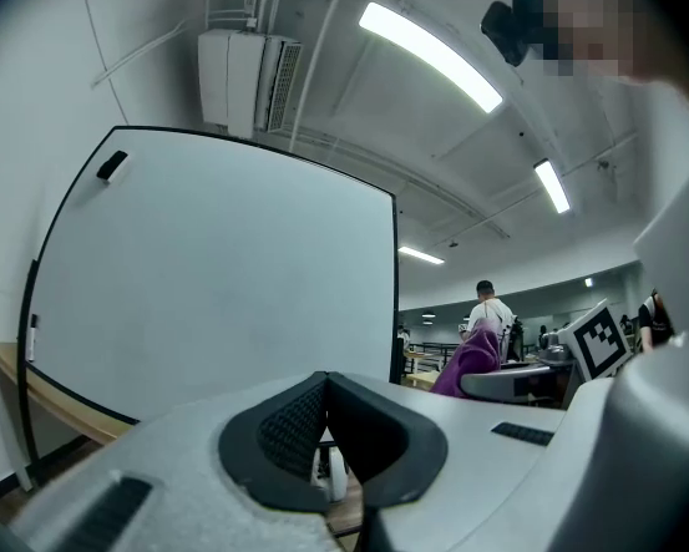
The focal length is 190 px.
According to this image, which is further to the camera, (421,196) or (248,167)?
(421,196)

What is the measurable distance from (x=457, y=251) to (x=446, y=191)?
7.839 ft

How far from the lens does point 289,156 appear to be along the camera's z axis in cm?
57.2

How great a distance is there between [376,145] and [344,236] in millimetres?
2286

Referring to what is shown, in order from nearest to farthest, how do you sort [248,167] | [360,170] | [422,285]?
1. [248,167]
2. [360,170]
3. [422,285]

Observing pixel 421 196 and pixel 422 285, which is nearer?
pixel 421 196

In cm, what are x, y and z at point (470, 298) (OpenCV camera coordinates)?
(311.4, 54.5, 423.7)

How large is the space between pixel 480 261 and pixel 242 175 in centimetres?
512.3

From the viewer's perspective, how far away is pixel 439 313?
17.252 feet

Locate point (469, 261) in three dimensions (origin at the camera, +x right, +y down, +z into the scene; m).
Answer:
(3.154, -0.375, 4.356)

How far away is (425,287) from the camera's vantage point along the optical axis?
17.861ft

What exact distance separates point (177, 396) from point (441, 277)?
5649mm

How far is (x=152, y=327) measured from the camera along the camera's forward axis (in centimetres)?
30.5

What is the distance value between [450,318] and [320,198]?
5.665 m

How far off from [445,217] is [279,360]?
4.129 metres

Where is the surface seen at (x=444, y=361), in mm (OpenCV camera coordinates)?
(2720, 2295, 4564)

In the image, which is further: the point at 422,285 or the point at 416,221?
the point at 422,285

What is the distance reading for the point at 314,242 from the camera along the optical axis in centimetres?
54.5

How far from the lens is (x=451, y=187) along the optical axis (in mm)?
2713

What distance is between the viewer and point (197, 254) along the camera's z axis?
1.277 ft

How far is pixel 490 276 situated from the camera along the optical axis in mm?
3858

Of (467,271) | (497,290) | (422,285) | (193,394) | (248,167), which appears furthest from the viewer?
(422,285)

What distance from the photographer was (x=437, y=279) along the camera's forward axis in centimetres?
510.2
